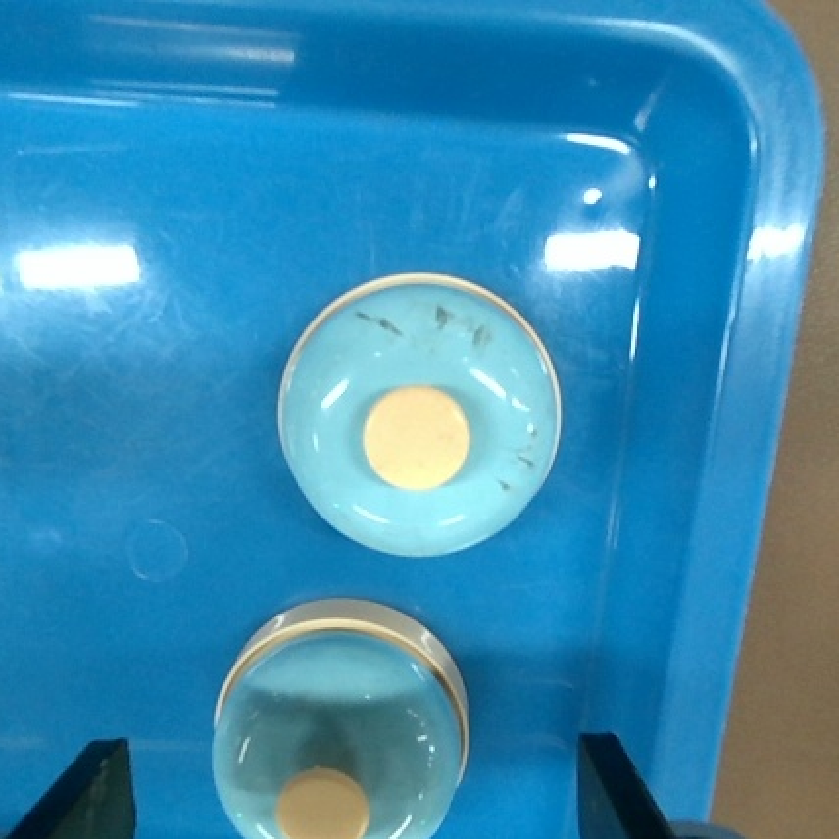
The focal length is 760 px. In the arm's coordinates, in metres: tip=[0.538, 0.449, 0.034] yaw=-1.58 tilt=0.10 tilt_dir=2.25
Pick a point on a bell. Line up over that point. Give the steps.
Bell: pixel (342, 759)
Where the gripper would land: (354, 749)
Gap right in the picture ≈ -0.003 m
Gap up in the picture ≈ -0.001 m
Picture right, in the arm's axes = (cos(yaw), sin(yaw)) = (cos(-1.58), sin(-1.58)) = (-0.009, -1.000)
Picture up, in the arm's axes = (-sin(yaw), cos(yaw)) = (1.000, -0.009)
Move = gap right × picture right + gap up × picture up = -0.003 × (-0.009, -1.000) + (-0.001) × (1.000, -0.009) = (-0.001, 0.003) m
Goal = tip + move = (0.538, 0.449) + (-0.001, 0.003) = (0.537, 0.452) m
Length of the move = √((-0.001)² + 0.003²) = 0.003 m
Lined up already (within 0.02 m)? 0.003 < 0.02, so yes
